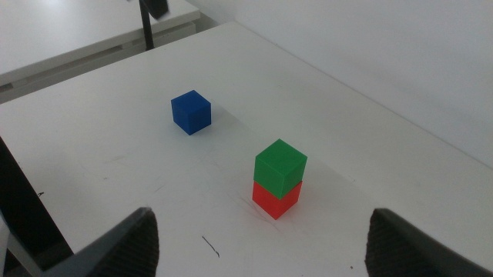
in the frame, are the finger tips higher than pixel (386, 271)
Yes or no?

yes

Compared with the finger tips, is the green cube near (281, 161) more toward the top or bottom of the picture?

top

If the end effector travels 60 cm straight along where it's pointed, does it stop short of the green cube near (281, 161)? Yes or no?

no

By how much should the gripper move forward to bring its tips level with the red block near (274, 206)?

33.4 cm

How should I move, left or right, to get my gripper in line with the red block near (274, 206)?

right

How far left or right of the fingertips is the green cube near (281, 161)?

right: 3.8 cm

